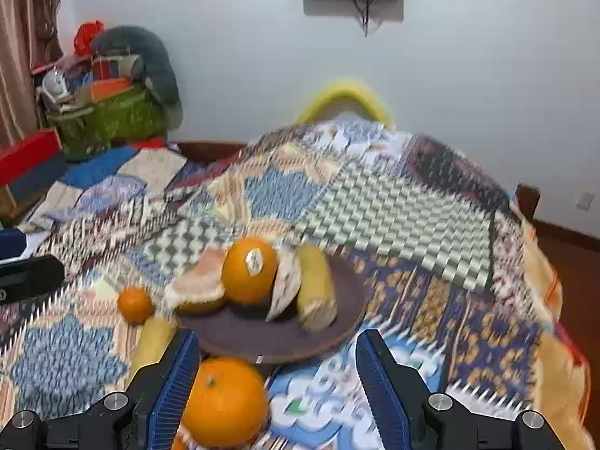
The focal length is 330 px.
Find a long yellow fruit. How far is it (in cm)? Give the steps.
Position in the image: (316, 299)
Edge pixels: (299, 289), (333, 284)
Apparent size = √((333 − 299)² + (289 − 284)²) = 34 px
Real size ≈ 3.2 cm
Depth = focal length × real size ÷ apparent size = 330 × 3.2 ÷ 34 = 31.1 cm
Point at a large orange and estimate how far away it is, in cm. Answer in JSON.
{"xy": [226, 406], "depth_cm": 20.2}
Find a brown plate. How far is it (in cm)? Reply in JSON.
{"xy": [226, 332], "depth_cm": 29.8}
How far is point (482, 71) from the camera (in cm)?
99.7
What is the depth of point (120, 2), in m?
1.303
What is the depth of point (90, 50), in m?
1.413
